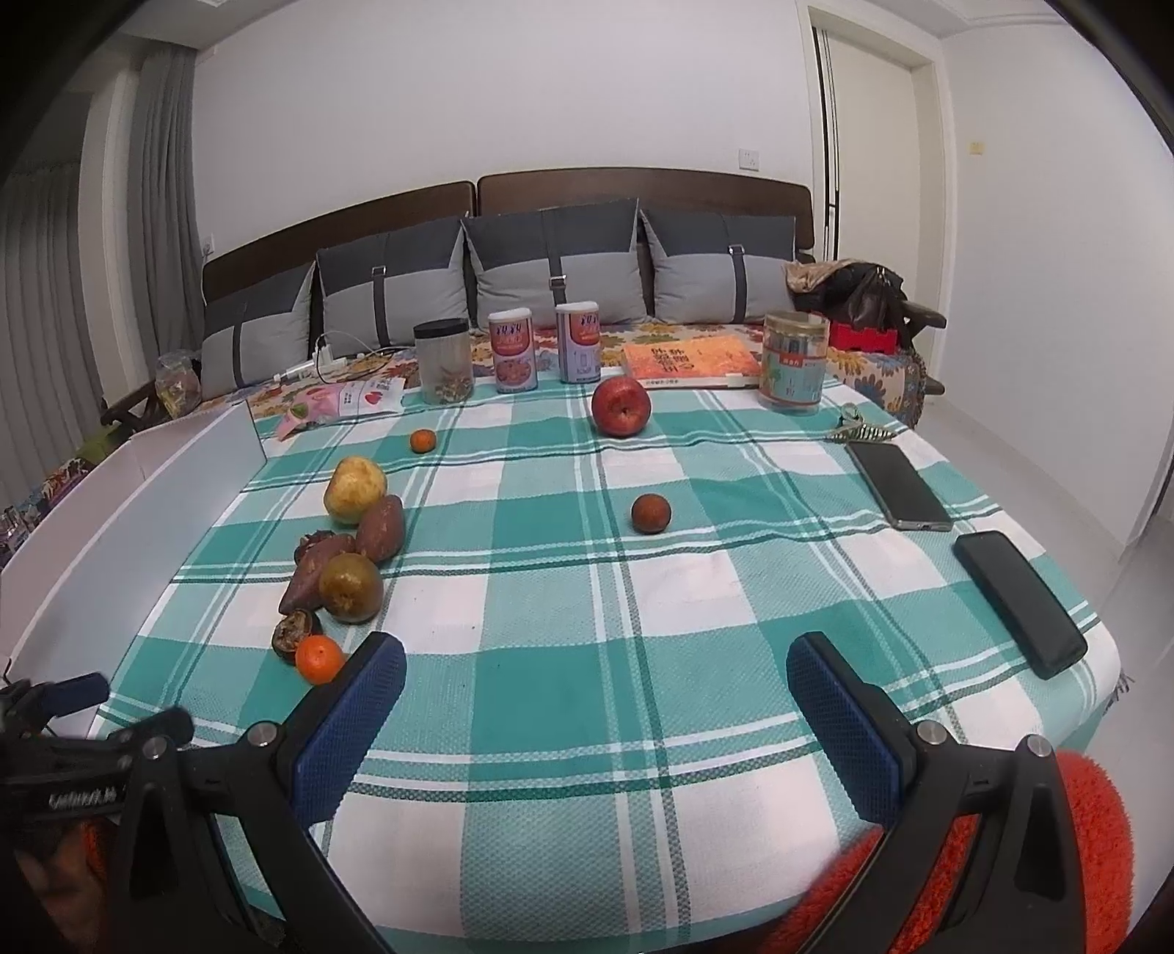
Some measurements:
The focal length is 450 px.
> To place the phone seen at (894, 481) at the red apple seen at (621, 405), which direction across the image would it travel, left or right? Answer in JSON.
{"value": "left"}
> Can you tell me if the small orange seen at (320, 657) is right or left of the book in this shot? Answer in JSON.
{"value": "left"}
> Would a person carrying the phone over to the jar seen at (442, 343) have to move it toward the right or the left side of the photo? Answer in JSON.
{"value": "left"}
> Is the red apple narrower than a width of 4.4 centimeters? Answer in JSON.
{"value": false}
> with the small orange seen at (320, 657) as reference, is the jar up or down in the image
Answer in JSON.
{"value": "up"}
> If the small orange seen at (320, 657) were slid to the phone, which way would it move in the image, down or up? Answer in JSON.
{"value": "up"}
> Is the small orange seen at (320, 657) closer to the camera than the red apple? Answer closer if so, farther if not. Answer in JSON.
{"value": "closer"}
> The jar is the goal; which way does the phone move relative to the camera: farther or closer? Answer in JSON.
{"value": "farther"}
